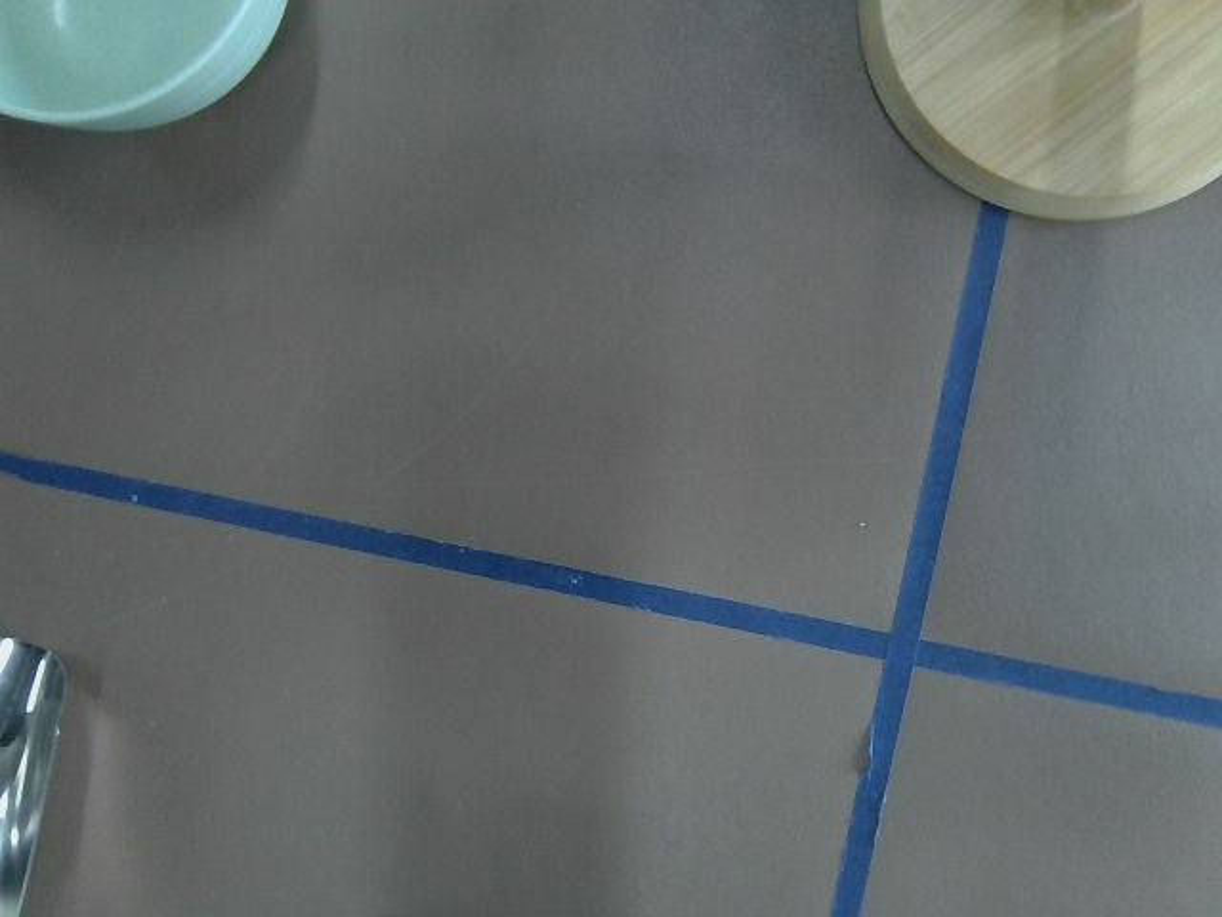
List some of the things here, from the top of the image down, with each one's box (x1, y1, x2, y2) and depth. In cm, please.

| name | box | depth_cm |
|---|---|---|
| round wooden board | [859, 0, 1222, 220] | 29.2 |
| shiny metal utensil | [0, 638, 67, 917] | 33.7 |

